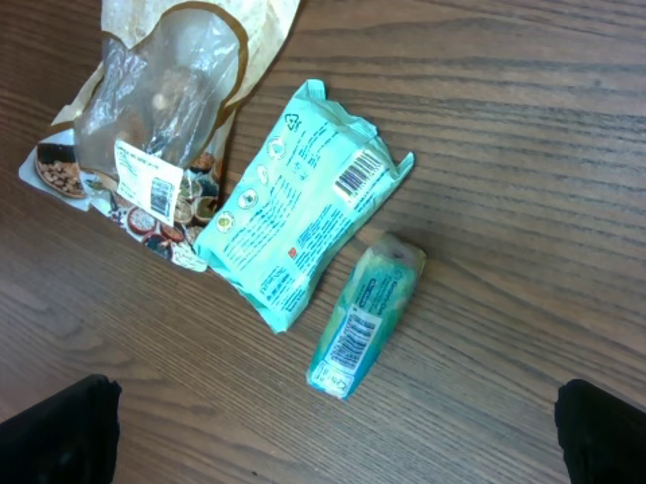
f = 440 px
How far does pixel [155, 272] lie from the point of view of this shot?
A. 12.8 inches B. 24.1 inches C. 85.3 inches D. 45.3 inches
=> A.
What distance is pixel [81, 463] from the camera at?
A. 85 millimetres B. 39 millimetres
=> A.
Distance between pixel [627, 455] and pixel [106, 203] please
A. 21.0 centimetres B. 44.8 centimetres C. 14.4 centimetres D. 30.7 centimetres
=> D.
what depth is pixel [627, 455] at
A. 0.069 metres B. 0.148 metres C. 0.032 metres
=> A.
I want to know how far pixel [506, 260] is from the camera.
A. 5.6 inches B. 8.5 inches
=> B.
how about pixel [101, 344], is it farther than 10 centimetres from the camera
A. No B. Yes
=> B.
